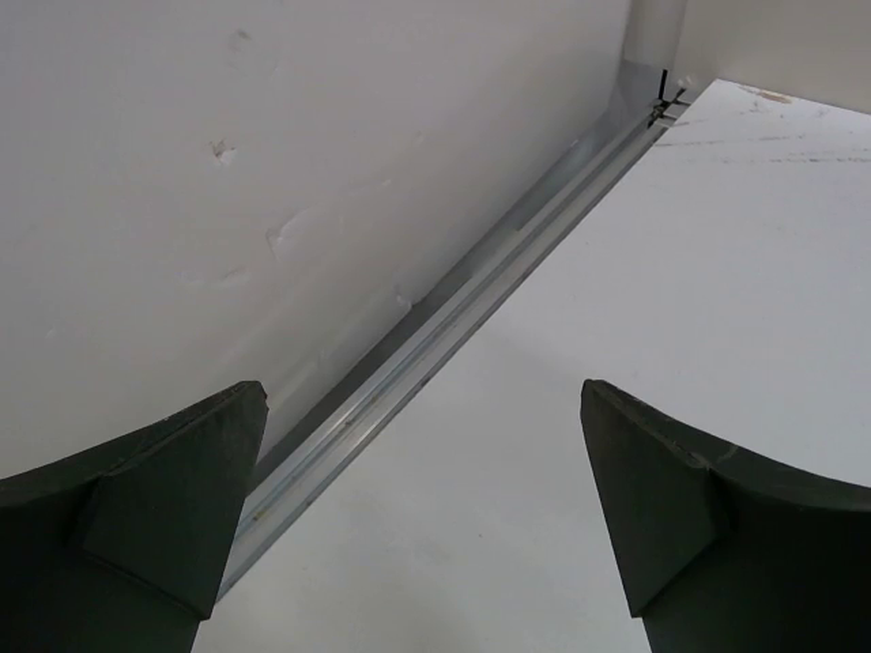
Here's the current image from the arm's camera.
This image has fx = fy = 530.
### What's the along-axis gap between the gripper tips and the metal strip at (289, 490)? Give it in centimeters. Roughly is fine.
Approximately 5cm.

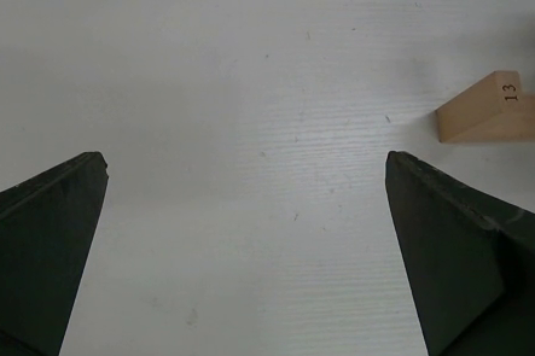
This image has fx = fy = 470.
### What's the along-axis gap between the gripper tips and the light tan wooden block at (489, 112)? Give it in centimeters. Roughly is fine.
Approximately 8cm.

